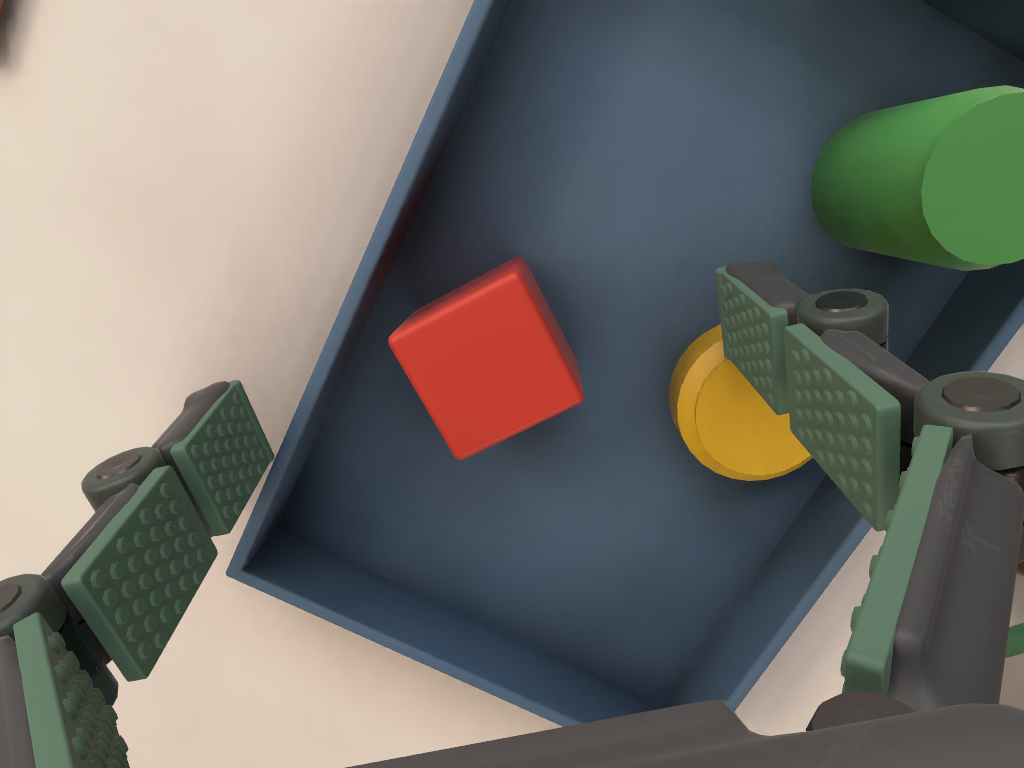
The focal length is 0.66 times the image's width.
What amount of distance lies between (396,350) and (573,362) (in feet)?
0.157

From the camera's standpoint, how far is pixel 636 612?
0.222 m

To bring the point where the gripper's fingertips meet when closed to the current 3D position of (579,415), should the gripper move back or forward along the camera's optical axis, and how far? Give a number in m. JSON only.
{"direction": "forward", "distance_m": 0.034}

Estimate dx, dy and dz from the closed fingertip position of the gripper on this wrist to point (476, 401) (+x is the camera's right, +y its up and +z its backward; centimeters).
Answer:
(-0.1, -0.5, 0.4)

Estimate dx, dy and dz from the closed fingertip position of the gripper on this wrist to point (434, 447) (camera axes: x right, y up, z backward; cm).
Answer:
(-1.6, -2.0, -3.8)

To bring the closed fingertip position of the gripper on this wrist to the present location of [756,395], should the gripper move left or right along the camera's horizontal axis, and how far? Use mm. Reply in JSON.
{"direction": "right", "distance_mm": 72}

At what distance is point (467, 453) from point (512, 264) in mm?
49

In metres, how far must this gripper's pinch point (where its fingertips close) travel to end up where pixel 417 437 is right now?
0.047

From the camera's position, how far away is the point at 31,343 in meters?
0.209

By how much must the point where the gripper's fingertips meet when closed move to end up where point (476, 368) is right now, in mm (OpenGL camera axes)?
(-1, 3, 7)

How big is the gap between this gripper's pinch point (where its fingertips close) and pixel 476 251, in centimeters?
4.2

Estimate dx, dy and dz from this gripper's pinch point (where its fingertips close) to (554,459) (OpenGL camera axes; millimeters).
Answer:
(20, -24, -38)

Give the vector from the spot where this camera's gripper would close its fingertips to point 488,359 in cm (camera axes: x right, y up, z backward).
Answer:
(0.2, 0.5, 0.7)

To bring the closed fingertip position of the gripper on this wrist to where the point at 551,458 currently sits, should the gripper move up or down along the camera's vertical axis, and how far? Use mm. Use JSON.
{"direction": "down", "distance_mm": 24}

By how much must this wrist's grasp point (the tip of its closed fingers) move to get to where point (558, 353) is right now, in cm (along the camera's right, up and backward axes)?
(1.8, 0.6, 0.8)

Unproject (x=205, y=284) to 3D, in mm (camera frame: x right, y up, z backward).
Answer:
(-90, 29, -201)

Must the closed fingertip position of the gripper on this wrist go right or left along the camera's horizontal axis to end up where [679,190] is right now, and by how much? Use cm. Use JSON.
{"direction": "right", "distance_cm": 5.2}

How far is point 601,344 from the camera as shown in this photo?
7.78 inches

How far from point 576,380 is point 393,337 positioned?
45 mm

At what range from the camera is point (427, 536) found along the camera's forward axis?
0.217m
